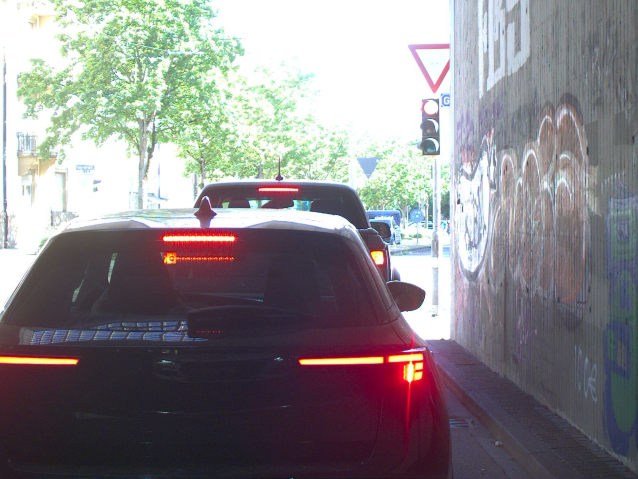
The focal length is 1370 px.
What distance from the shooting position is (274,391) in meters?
4.35

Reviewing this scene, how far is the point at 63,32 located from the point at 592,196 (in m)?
59.3

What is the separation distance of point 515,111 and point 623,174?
4089 mm

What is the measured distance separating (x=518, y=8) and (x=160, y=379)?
803 centimetres

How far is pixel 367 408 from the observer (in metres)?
4.38

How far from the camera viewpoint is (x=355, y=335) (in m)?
4.52

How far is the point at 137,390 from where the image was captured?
432 centimetres

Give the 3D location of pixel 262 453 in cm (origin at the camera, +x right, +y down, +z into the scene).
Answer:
(-18, 67, 433)

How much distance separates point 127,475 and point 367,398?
2.60ft

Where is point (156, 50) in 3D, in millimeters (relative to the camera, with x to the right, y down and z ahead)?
(-6722, -7770, 56631)

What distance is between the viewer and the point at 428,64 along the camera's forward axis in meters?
19.3

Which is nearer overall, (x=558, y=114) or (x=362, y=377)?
(x=362, y=377)

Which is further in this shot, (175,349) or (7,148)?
(7,148)

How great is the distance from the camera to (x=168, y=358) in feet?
14.1

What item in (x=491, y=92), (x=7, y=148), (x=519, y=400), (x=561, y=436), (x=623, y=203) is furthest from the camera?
(x=7, y=148)

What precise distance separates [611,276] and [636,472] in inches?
49.0

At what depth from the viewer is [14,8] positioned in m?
60.5

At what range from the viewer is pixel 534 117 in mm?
10996

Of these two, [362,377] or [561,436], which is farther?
[561,436]

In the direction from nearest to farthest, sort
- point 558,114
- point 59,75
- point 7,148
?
point 558,114
point 59,75
point 7,148

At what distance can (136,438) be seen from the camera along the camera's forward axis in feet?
14.2

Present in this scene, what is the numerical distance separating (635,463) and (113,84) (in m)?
48.2

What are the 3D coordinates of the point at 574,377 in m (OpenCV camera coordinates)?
(1.76, 0.94, 9.43)
